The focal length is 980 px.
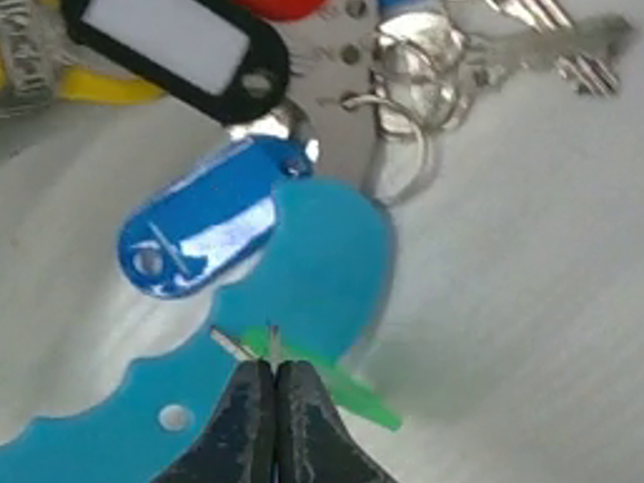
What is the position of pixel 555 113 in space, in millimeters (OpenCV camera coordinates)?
(47, -26, 199)

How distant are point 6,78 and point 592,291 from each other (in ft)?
0.400

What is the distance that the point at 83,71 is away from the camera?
190mm

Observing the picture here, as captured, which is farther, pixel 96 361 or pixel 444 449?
pixel 96 361

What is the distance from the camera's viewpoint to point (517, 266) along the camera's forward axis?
19.9cm

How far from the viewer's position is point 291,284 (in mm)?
202

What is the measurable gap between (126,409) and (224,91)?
0.218 feet

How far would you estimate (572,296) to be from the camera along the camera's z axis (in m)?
0.196

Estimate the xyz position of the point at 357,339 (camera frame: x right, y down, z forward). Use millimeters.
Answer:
(7, 21, 206)

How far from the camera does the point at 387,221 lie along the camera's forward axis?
20.7 cm

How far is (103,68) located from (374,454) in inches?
3.79

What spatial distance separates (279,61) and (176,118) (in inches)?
1.41

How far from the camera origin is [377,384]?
0.206 m

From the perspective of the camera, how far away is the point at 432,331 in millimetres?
203

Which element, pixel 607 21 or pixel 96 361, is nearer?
pixel 607 21

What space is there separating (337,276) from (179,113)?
0.054m

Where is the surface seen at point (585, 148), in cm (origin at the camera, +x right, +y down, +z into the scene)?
(5.2, -1.8, 19.6)

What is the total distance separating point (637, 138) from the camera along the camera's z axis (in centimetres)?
19.4

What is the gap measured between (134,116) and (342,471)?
146 millimetres

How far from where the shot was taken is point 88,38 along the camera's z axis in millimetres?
186
